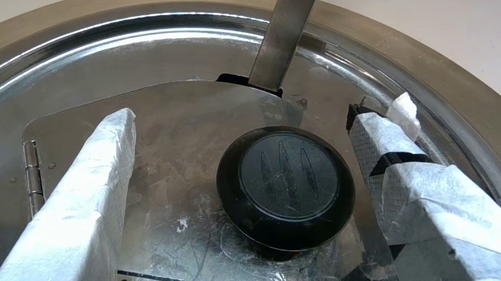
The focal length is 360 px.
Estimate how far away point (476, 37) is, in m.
0.186
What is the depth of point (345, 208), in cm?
10.5
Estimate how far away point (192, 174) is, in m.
0.136
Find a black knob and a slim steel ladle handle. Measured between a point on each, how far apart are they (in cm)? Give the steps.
Black knob: at (284, 177), depth ≈ 10.9 cm
Slim steel ladle handle: at (294, 8), depth ≈ 14.3 cm
Difference in the image plane ≈ 6.5 cm
Depth difference = 14.3 − 10.9 = 3.4 cm
Total distance = √(difference in the image plane² + depth difference²) = √(6.5² + 3.4²) = 7.3 cm
